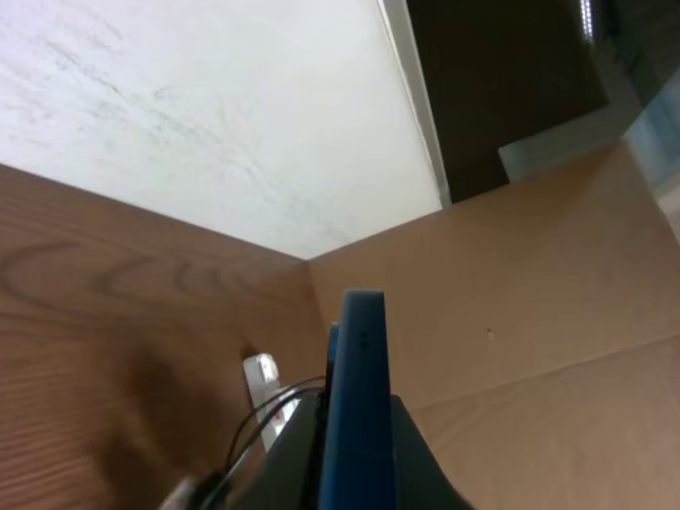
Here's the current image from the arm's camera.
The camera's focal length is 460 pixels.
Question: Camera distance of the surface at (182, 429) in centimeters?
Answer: Maybe 51.9 cm.

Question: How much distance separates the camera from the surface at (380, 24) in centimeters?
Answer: Its depth is about 38.9 cm.

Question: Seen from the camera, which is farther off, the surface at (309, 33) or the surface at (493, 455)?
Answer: The surface at (493, 455), by depth.

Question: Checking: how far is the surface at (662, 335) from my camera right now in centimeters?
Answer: Maybe 86.8 cm.

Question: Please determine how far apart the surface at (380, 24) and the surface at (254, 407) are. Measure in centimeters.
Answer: I'd say 53.3 cm.

